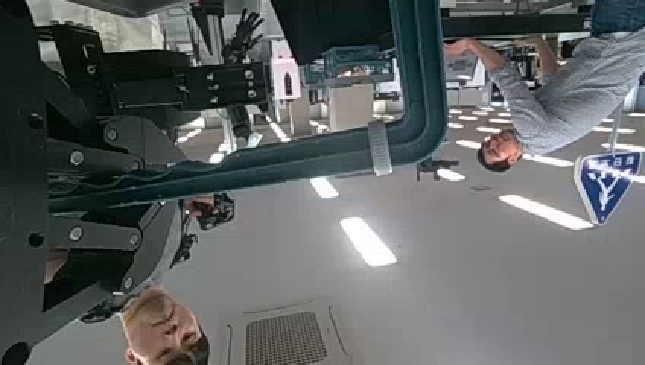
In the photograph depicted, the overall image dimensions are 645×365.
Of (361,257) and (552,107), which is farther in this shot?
(361,257)

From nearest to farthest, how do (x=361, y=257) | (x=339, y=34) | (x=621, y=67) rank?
(x=621, y=67) → (x=339, y=34) → (x=361, y=257)

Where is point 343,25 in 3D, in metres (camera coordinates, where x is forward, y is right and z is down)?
(2.242, 0.126, -1.103)

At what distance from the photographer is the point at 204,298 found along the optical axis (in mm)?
2849

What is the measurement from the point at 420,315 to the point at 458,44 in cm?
187.5

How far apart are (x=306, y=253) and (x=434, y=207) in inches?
75.74

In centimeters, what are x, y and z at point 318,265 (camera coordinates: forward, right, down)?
(324.3, -5.7, 77.7)

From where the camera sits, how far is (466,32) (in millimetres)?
1691

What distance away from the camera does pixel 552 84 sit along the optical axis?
1.628m

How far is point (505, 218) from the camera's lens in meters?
3.912

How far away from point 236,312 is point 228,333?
23.4cm

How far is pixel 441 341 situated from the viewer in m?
2.217

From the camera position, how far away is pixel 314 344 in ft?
7.433

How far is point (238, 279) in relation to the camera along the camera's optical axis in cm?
310.7

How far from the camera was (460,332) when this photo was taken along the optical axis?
228.7 centimetres

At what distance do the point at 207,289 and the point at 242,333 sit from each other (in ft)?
2.432

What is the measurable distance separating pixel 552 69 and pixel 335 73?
1303 mm

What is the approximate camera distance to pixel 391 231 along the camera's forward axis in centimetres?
383.1

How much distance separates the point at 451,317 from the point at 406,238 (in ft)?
4.253

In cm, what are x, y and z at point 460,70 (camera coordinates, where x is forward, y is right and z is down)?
(209.8, 86.6, -74.1)

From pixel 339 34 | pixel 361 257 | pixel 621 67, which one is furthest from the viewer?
pixel 361 257

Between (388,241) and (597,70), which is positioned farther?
(388,241)

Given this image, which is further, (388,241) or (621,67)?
(388,241)
